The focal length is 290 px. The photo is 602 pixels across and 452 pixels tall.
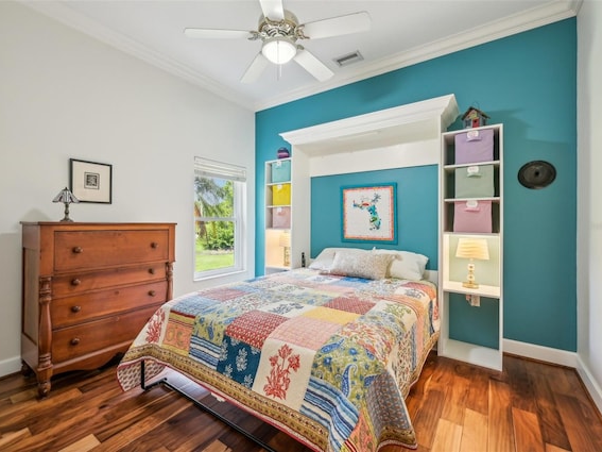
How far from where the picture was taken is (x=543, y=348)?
2.50 m

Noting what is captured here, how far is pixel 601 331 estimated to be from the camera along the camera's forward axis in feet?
6.24

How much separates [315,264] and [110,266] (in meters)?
1.99

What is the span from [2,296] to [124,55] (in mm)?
2348

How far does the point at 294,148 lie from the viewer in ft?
11.6

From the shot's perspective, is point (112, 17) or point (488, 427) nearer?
point (488, 427)

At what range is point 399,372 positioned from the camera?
1526mm

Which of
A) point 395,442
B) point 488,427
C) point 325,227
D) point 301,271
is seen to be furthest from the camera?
point 325,227

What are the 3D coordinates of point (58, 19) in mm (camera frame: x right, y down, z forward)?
(-2013, -1709, 2296)

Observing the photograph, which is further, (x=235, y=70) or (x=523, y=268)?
(x=235, y=70)

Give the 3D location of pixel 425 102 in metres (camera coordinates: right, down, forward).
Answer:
(1.10, -1.09, 2.62)

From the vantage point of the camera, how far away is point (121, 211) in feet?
8.94

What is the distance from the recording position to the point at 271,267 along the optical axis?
377 centimetres

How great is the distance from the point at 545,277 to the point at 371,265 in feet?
4.59

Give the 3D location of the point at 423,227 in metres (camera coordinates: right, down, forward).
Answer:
(1.26, 0.01, 3.05)

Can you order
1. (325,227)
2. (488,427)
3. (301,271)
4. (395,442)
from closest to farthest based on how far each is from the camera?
(395,442), (488,427), (301,271), (325,227)

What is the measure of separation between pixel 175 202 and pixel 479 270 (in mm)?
3193

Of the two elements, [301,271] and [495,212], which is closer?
[495,212]

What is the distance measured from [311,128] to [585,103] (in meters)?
2.27

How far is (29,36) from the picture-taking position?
7.06 ft

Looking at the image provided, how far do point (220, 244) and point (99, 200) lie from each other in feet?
5.19

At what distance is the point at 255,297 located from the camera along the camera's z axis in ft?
6.66

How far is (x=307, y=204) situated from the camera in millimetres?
3762
